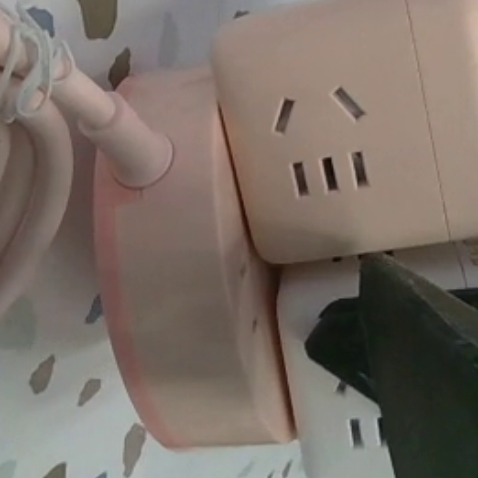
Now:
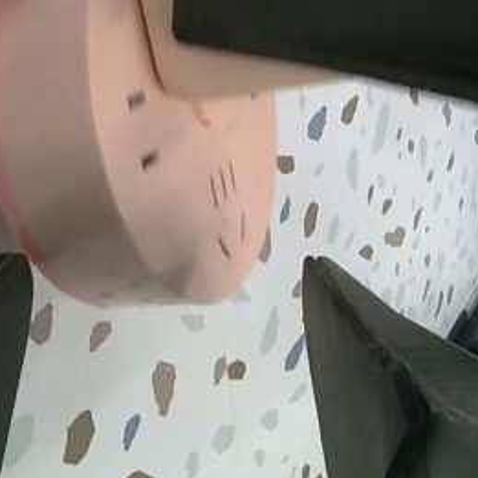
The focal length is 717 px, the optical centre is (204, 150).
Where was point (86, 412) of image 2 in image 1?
[62, 465]
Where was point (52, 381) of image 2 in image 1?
[39, 430]
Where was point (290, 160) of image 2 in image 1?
hidden
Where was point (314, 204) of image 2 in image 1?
hidden
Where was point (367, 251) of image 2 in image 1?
hidden
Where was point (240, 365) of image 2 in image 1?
hidden
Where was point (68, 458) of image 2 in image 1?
out of view
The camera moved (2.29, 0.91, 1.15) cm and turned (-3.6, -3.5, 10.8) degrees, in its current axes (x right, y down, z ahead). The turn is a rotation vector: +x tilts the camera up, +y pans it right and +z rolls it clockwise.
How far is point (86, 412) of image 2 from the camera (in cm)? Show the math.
Same point in image 1: (62, 465)
Lens distortion: small
Without the rotation = (62, 465) rotated by (3.6, 3.5, -10.8) degrees = (165, 427)
Shift in x = 165 - 86 = 79 px
Pixels from centre = 165 - 204 = -39 px
Depth = (focal length * move right - pixels from centre * move ahead) / shift = (717 * 2.29 - (-39) * 1.15) / 79 = (1641.93 - (-44.85)) / 79 = 1686.78 / 79 = 21.4 cm
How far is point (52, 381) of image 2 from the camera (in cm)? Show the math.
Same point in image 1: (39, 430)
Lens distortion: small
Without the rotation = (39, 430) rotated by (3.6, 3.5, -10.8) degrees = (137, 398)
Shift in x = 137 - 52 = 85 px
Pixels from centre = 137 - 204 = -67 px
Depth = (focal length * move right - pixels from centre * move ahead) / shift = (717 * 2.29 - (-67) * 1.15) / 85 = (1641.93 - (-77.05)) / 85 = 1718.98 / 85 = 20.2 cm
